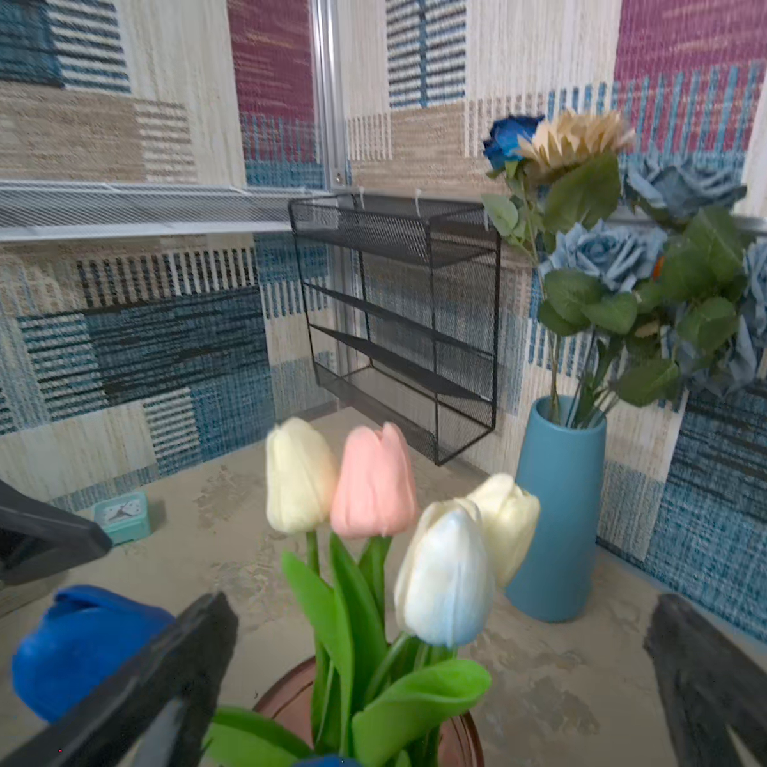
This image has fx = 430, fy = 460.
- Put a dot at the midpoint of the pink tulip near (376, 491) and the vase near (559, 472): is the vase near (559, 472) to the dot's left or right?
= right
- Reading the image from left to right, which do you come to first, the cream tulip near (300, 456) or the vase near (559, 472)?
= the cream tulip
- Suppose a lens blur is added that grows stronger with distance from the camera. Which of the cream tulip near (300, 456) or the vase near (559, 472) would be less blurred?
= the cream tulip
